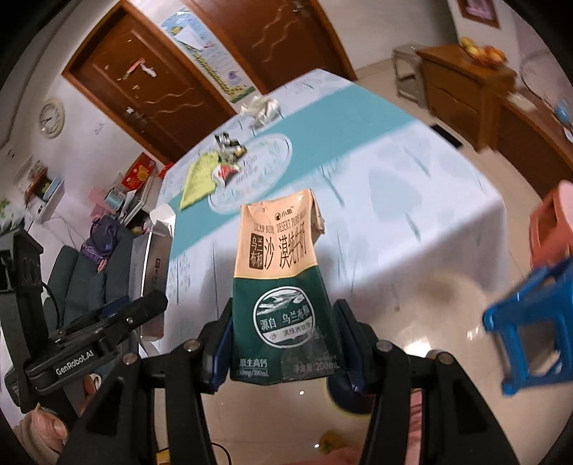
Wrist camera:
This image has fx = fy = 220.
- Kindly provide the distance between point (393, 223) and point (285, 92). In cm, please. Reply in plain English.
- I'd say 52.8 cm.
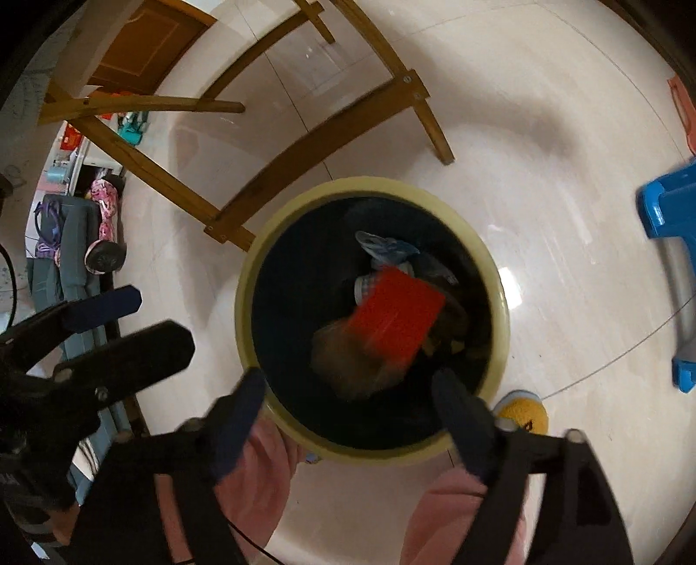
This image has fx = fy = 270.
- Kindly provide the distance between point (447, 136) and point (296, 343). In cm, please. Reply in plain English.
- I'd say 40.3 cm.
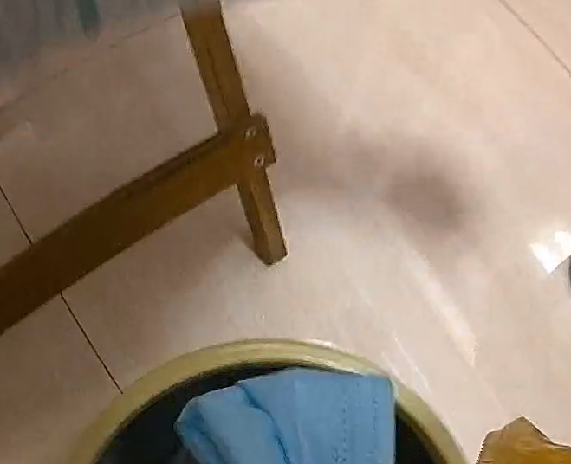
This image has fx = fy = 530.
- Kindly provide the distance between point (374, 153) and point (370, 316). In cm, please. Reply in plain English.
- I'd say 19.5 cm.
